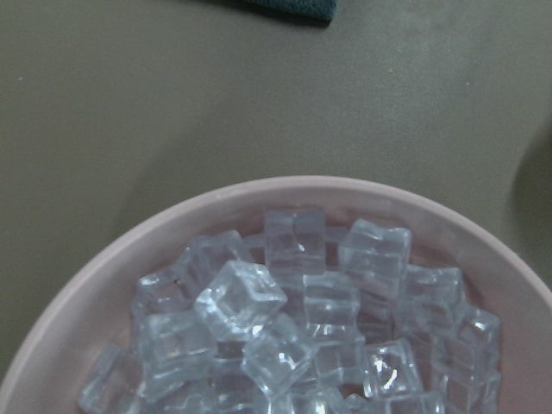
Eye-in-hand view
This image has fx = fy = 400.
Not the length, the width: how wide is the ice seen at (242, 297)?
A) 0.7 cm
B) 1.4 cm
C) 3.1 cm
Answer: C)
